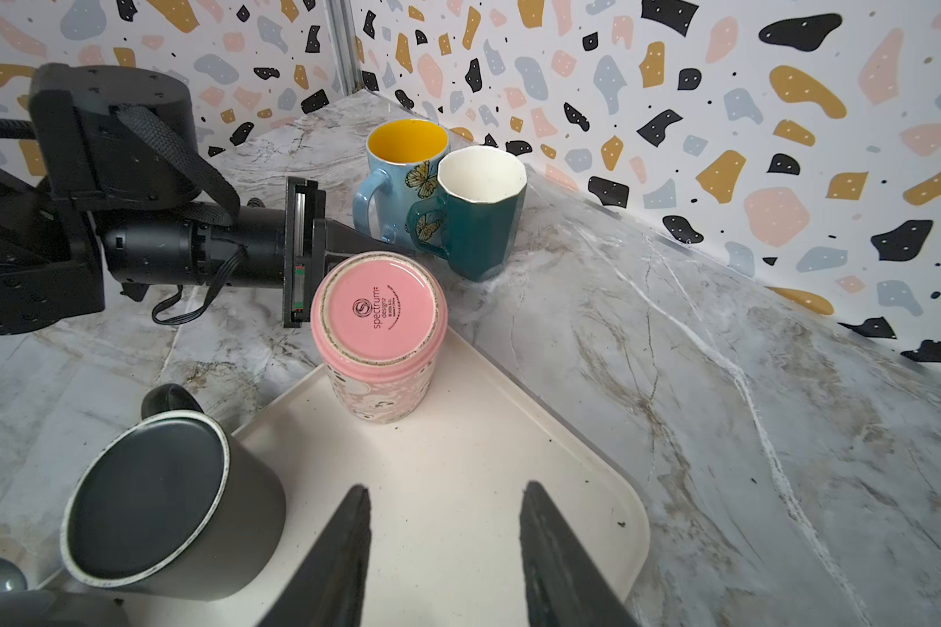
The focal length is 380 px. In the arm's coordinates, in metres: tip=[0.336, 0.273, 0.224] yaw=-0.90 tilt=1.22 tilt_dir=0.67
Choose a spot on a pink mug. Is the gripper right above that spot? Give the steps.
Pink mug: at (381, 303)
Going straight down, the gripper lands at: (445, 601)
Gap right in the picture ≈ -0.039 m
Gap up in the picture ≈ 0.136 m
Picture right, in the arm's axes = (cos(yaw), sin(yaw)) = (cos(-0.90), sin(-0.90)) = (0.622, -0.783)
Picture up, in the arm's axes = (-sin(yaw), cos(yaw)) = (0.783, 0.622)
Move = gap right × picture right + gap up × picture up = -0.039 × (0.622, -0.783) + 0.136 × (0.783, 0.622) = (0.082, 0.115) m
New position = tip + move = (0.336, 0.273) + (0.082, 0.115) = (0.418, 0.388) m
Length of the move = √(0.082² + 0.115²) = 0.141 m
Lined up (within 0.02 m)? 0.141 ≥ 0.02, so no
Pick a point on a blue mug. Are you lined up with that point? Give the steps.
Blue mug: at (407, 144)
Going straight down, the gripper lands at: (445, 601)
Gap right in the picture ≈ -0.037 m
Gap up in the picture ≈ 0.369 m
Picture right, in the arm's axes = (cos(yaw), sin(yaw)) = (cos(-0.90), sin(-0.90)) = (0.622, -0.783)
Picture up, in the arm's axes = (-sin(yaw), cos(yaw)) = (0.783, 0.622)
Move = gap right × picture right + gap up × picture up = -0.037 × (0.622, -0.783) + 0.369 × (0.783, 0.622) = (0.266, 0.258) m
New position = tip + move = (0.336, 0.273) + (0.266, 0.258) = (0.602, 0.531) m
Length of the move = √(0.266² + 0.258²) = 0.371 m
Lined up (within 0.02 m)? 0.371 ≥ 0.02, so no
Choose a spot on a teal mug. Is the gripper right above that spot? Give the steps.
Teal mug: at (463, 224)
Going straight down, the gripper lands at: (445, 601)
Gap right in the picture ≈ 0.020 m
Gap up in the picture ≈ 0.249 m
Picture right, in the arm's axes = (cos(yaw), sin(yaw)) = (cos(-0.90), sin(-0.90)) = (0.622, -0.783)
Picture up, in the arm's axes = (-sin(yaw), cos(yaw)) = (0.783, 0.622)
Move = gap right × picture right + gap up × picture up = 0.020 × (0.622, -0.783) + 0.249 × (0.783, 0.622) = (0.207, 0.139) m
New position = tip + move = (0.336, 0.273) + (0.207, 0.139) = (0.543, 0.412) m
Length of the move = √(0.207² + 0.139²) = 0.249 m
Lined up (within 0.02 m)? 0.249 ≥ 0.02, so no
